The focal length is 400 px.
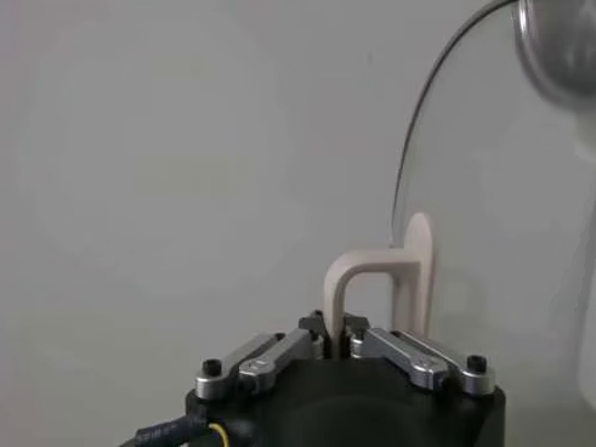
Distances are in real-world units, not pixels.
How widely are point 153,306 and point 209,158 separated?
26.0 centimetres

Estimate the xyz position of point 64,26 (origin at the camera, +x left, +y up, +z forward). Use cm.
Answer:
(32.8, 27.7, 56.9)

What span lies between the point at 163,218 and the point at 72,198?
0.504 feet

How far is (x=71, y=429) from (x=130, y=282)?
1.091 feet

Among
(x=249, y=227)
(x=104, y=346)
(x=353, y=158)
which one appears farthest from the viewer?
(x=104, y=346)

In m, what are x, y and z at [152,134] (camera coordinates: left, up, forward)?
(0.212, 0.130, 0.589)

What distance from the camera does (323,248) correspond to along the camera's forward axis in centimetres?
59.1

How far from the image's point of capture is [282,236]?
59.4cm

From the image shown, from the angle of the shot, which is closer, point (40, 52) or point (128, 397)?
point (40, 52)

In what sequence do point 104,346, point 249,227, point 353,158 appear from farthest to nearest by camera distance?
1. point 104,346
2. point 249,227
3. point 353,158

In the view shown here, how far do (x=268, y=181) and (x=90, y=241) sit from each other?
312 mm

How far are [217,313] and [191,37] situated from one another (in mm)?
407

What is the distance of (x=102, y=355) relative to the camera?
68.8cm

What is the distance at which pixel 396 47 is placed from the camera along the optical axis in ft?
1.69

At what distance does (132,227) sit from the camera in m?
0.63

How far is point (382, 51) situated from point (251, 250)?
1.090ft

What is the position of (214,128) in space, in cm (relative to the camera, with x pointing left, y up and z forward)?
(11.8, 13.5, 57.1)

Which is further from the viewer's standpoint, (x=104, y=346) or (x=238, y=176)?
(x=104, y=346)

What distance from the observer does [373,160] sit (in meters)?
0.55

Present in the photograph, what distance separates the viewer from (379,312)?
0.60m

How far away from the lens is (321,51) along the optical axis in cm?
52.7

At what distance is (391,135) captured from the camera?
543 millimetres

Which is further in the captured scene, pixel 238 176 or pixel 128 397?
pixel 128 397
